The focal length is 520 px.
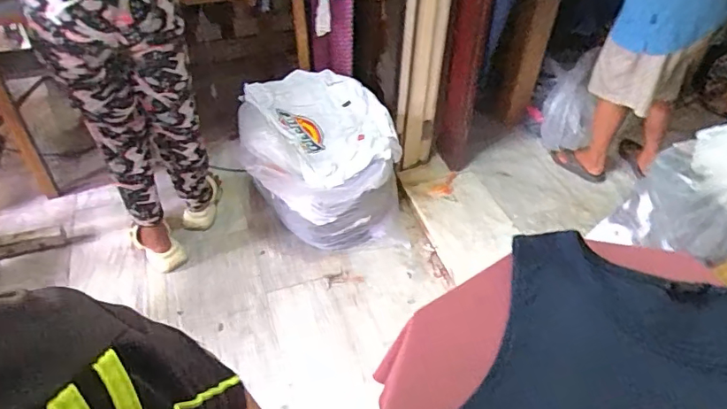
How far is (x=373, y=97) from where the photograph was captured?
178.5 centimetres

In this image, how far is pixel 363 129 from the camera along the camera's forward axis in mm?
1726

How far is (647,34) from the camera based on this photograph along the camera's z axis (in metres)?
1.62

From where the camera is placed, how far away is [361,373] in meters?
1.50

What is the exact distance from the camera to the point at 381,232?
1.80 m

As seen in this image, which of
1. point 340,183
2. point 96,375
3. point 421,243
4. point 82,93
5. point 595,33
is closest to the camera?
point 96,375

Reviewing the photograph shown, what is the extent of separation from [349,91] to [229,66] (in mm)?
1100

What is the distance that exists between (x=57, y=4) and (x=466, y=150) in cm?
144.2

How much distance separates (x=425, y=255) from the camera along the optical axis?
70.03 inches

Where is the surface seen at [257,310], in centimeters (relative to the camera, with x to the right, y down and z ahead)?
(-32.6, 32.6, 159.3)

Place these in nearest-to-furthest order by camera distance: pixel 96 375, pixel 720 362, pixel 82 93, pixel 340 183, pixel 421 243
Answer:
pixel 96 375
pixel 720 362
pixel 82 93
pixel 340 183
pixel 421 243

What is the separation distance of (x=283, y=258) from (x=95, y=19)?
0.90 meters

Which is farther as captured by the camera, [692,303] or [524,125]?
[524,125]

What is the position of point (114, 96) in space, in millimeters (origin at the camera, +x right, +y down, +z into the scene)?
(-634, -276, 1316)

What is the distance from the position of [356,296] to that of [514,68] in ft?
3.45

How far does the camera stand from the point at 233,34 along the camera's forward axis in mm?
2480

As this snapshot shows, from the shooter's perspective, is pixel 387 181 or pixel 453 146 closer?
pixel 387 181

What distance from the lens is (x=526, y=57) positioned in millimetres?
1925

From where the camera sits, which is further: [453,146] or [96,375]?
[453,146]

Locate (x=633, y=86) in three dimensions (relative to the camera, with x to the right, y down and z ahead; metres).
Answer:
(0.908, -0.397, 1.736)

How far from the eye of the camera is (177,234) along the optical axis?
5.923ft

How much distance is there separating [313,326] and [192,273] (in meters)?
0.42

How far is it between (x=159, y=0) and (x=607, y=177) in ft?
5.54
